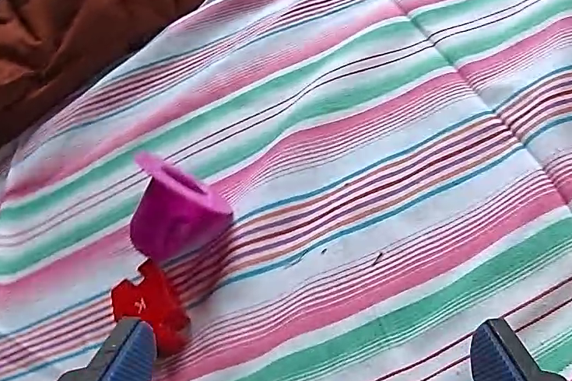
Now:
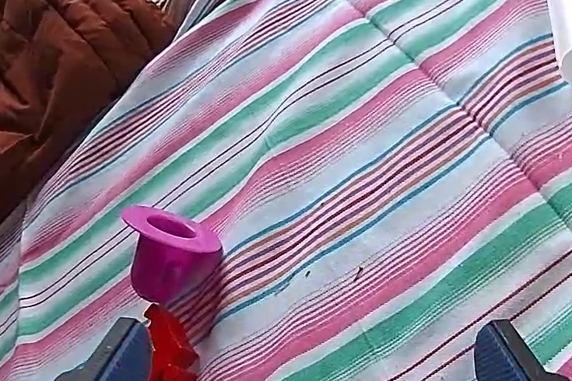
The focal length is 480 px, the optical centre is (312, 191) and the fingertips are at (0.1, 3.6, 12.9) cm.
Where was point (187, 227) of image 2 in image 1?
[198, 187]
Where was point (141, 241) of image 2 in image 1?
[147, 194]
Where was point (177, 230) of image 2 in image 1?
[192, 188]
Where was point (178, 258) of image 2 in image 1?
[188, 216]
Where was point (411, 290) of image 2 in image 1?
[432, 282]
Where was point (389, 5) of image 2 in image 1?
[432, 9]
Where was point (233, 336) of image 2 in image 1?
[234, 304]
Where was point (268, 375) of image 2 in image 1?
[268, 350]
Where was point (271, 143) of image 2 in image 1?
[297, 118]
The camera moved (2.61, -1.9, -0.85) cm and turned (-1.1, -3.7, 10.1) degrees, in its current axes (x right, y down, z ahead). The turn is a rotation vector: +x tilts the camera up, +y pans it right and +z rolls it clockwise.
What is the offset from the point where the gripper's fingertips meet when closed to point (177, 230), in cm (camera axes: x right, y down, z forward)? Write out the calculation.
Same point in image 1: (192, 188)
Lens distortion: small
Without the rotation = (192, 188) rotated by (1.1, 3.7, -10.1) degrees = (225, 197)
Parallax in x = 225 - 177 = 48 px
Pixels from centre = 225 - 312 = -87 px
Depth = (focal length * move right - pixels from centre * move ahead) / parallax = (480 * 2.61 - (-87) * (-0.85)) / 48 = (1252.8 - 73.95) / 48 = 1178.85 / 48 = 24.6 cm
Right of the camera: about -7.1 cm
Down from the camera: about 2.1 cm
Offset = (right, down, depth) - fingertips = (-7.1, 2.1, 24.6) - (0.1, 3.6, 12.9) = (-7.2, -1.5, 11.7) cm
Between the fingers? no
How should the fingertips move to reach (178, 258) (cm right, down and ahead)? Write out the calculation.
Same point in image 1: (188, 216)
Lens distortion: small
Without the rotation = (188, 216) rotated by (1.1, 3.7, -10.1) degrees = (226, 225)
Parallax in x = 226 - 178 = 48 px
Pixels from centre = 226 - 312 = -86 px
Depth = (focal length * move right - pixels from centre * move ahead) / parallax = (480 * 2.61 - (-86) * (-0.85)) / 48 = (1252.8 - 73.1) / 48 = 1179.7 / 48 = 24.6 cm
Right of the camera: about -7.1 cm
Down from the camera: about 3.5 cm
Offset = (right, down, depth) - fingertips = (-7.1, 3.5, 24.6) - (0.1, 3.6, 12.9) = (-7.2, -0.1, 11.7) cm
Between the fingers? no
